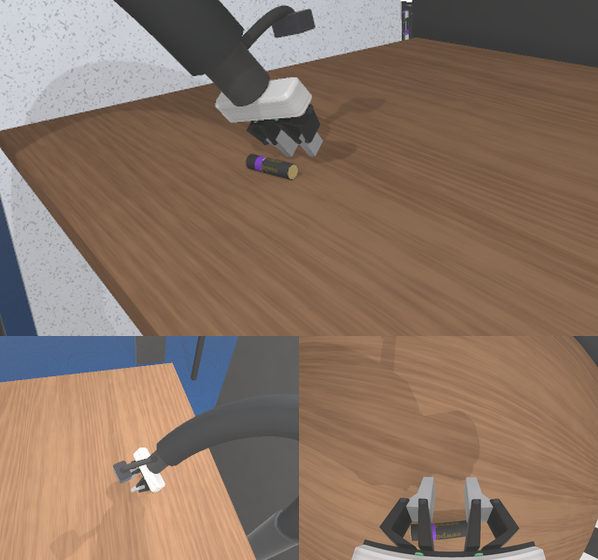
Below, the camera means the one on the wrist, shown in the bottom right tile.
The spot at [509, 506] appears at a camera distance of 16 cm.
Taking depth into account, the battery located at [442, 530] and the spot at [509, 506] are 9 cm apart.
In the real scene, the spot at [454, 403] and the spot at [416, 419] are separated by 4 cm, point to point.
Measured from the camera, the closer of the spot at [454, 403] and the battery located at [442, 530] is the battery located at [442, 530].
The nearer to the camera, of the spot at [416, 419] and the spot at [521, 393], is the spot at [416, 419].
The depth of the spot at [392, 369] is 13 cm.
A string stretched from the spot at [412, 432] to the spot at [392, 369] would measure 8 cm.
